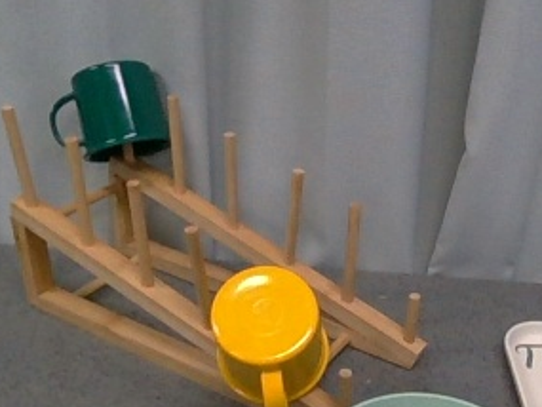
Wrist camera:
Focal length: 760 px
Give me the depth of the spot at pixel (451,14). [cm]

Approx. 61.3 cm

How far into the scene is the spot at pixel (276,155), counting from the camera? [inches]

Approx. 26.7 in

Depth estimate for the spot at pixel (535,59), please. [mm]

Approx. 600 mm

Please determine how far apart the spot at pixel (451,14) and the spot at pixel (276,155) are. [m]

Approx. 0.186 m

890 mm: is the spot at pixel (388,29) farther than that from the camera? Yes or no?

No

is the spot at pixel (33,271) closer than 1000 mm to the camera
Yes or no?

Yes

